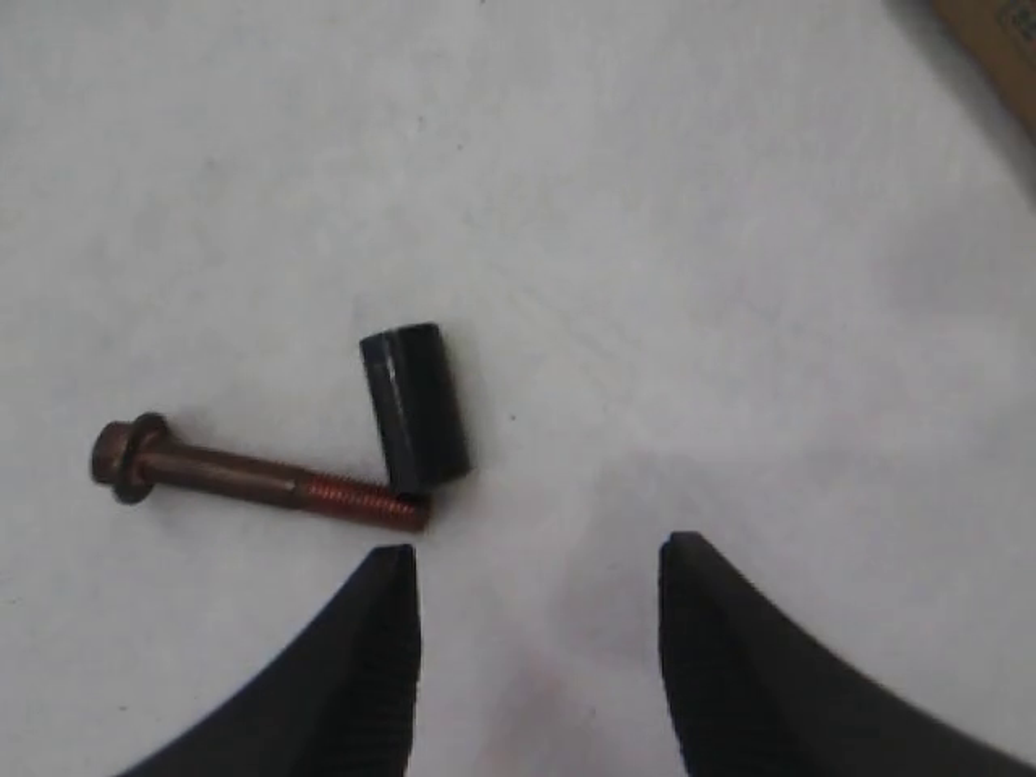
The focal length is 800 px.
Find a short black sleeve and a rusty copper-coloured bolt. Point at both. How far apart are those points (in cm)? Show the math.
Short black sleeve: at (415, 405), depth ≈ 16.3 cm
Rusty copper-coloured bolt: at (261, 476), depth ≈ 17.3 cm
Gap in the image plane ≈ 3.8 cm
Depth gap = 17.3 − 16.3 = 1.0 cm
Total distance = √(gap in the image plane² + depth gap²) = √(3.8² + 1.0²) = 3.9 cm
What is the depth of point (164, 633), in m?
0.19
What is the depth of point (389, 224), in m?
0.18
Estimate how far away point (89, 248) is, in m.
0.19
